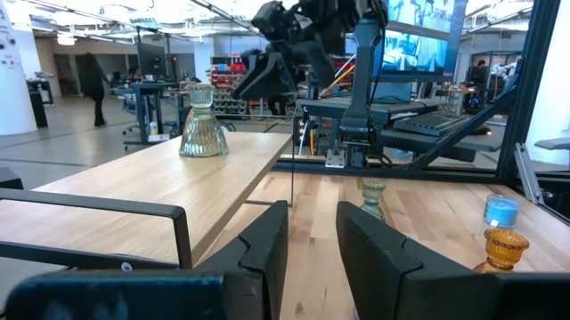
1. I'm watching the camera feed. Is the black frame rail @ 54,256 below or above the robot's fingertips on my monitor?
below
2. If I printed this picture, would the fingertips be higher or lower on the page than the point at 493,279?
higher
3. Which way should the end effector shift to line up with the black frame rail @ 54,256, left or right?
left
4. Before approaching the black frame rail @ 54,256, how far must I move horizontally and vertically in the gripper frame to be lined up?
left 0.156 m, down 0.061 m
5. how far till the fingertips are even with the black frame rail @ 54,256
0.051 m
